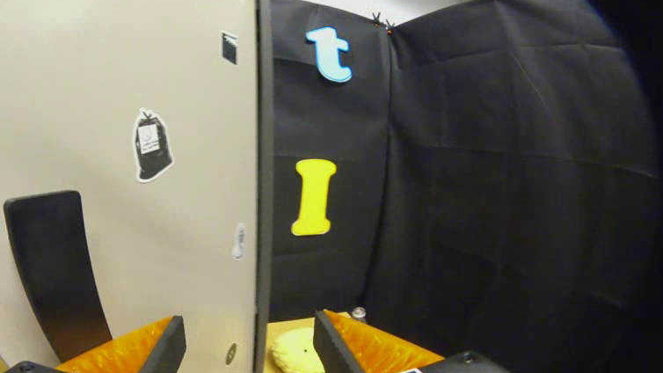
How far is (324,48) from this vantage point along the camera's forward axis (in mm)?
1034

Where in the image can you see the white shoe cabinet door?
(98, 87)

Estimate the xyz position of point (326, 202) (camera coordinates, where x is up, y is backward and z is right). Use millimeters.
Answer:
(-70, -1097, -17)

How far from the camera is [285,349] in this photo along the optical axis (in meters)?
0.598

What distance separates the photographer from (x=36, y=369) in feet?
0.119

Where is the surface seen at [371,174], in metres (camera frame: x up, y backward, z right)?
(0.057, -1.206, 0.170)

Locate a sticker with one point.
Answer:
(153,145)

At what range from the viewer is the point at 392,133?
1.243m

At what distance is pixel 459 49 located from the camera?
91.4cm

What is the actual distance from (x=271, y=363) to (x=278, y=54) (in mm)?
1144

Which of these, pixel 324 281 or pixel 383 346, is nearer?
pixel 383 346

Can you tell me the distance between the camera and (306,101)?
1024mm

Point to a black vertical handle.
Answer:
(54, 274)

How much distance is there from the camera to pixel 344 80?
3.565ft

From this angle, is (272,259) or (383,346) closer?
(383,346)

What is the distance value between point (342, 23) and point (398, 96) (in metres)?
0.443

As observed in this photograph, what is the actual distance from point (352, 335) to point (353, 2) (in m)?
1.522

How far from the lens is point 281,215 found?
1.007 metres

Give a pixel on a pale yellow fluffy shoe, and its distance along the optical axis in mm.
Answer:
(297, 357), 573 mm

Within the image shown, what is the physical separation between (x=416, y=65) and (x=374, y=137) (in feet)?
1.378
